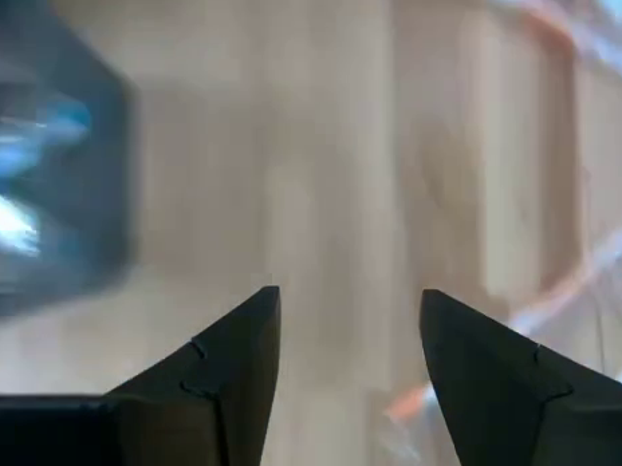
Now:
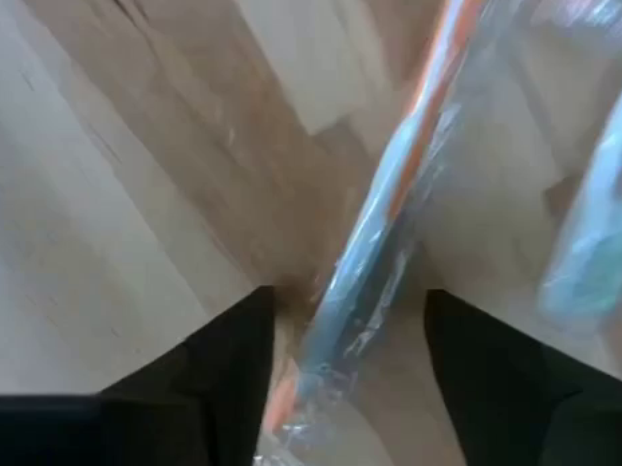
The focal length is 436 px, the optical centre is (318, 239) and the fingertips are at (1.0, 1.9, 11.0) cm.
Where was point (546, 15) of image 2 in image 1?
[621, 309]
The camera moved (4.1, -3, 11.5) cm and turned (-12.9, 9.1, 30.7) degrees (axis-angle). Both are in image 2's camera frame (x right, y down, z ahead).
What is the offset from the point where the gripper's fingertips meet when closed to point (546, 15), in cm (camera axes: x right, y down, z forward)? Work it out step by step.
Same point in image 1: (621, 309)
Lens distortion: small
With the camera's turn undone = (621, 309) rotated by (12.9, -9.1, -30.7) degrees = (506, 76)
Shift in y = 76 − 15 = 61 px
Pixels from centre = 76 − 239 = -163 px
Depth = (focal length × move down − pixels from centre × move ahead) / shift = (436 × (-3) − (-163) × 11.5) / 61 = (-1308 − (-1874.5)) / 61 = 566.5 / 61 = 9.3 cm
Right of the camera = (x − centre x) × depth / focal length = (546 − 318) × 9.3 / 436 = 4.9 cm
Down from the camera = (y − centre y) × depth / focal length = (15 − 239) × 9.3 / 436 = -4.8 cm
Offset = (right, down, depth) − fingertips = (4.9, -4.8, 9.3) − (1.0, 1.9, 11.0) = (3.9, -6.7, -1.7) cm
Between the fingers? no
